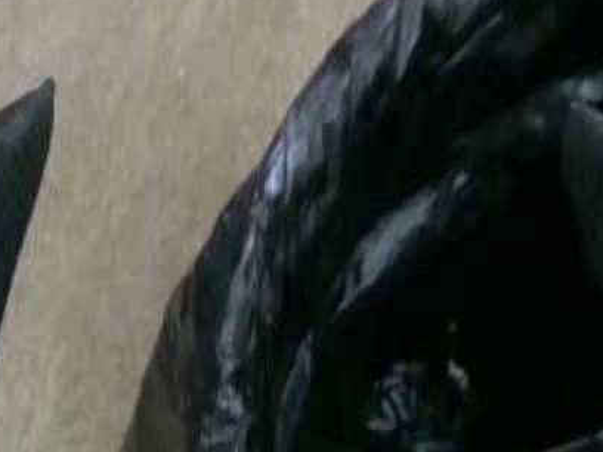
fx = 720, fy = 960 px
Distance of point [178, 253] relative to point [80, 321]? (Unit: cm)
about 6.7 cm
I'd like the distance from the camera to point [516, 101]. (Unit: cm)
about 23.9 cm
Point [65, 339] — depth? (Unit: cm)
about 43.3 cm
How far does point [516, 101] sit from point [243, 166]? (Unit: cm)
about 26.8 cm
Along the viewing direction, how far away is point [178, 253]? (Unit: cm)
about 45.9 cm
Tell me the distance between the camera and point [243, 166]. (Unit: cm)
about 48.4 cm
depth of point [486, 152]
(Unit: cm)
about 24.6 cm
